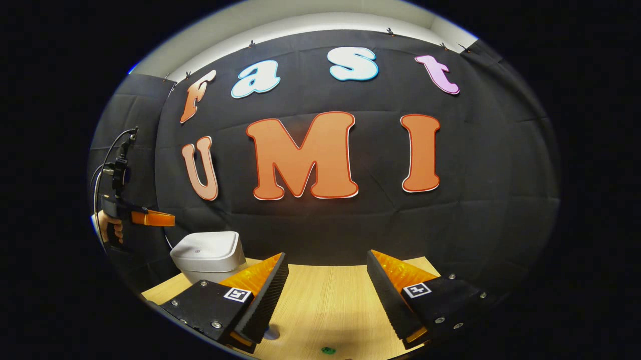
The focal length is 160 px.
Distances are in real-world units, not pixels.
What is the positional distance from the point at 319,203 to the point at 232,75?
0.85 metres

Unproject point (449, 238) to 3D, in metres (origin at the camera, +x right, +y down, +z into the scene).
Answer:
(0.701, 0.335, 0.626)

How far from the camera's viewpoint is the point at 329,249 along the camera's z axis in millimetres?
684

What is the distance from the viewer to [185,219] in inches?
29.17

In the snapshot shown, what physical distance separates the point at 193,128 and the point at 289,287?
1.05 metres

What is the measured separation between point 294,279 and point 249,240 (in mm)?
319

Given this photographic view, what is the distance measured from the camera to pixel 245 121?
58.8 cm

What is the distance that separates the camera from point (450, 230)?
24.25 inches

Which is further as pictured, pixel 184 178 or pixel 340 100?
pixel 184 178

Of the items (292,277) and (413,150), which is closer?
(413,150)

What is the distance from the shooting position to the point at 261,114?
57.7 centimetres

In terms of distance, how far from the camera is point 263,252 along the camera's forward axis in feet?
2.40

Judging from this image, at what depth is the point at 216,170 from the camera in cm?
65.5

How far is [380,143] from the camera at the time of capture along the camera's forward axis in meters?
0.57

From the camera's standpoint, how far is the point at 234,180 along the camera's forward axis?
65.4 centimetres

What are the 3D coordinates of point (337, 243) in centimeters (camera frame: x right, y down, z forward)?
(7.4, 29.9, 67.5)

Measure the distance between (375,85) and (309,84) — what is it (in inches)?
10.50

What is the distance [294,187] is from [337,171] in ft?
0.58

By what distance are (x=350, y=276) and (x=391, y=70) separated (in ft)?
3.61

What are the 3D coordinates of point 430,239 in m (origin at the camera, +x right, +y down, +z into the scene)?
(0.555, 0.317, 0.638)

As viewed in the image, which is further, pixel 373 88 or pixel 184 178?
pixel 184 178
